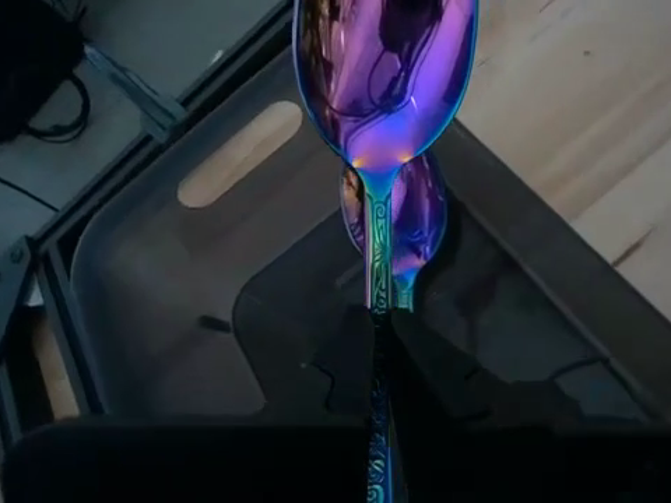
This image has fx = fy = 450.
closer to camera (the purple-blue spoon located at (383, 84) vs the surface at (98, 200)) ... the purple-blue spoon located at (383, 84)
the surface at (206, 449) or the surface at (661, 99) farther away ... the surface at (661, 99)
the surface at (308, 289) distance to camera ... 21.3 cm
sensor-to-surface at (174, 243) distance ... 25.4 cm
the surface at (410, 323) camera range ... 9.5 cm
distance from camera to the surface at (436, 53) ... 10.0 cm
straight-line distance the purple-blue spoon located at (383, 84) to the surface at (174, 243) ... 18.6 cm
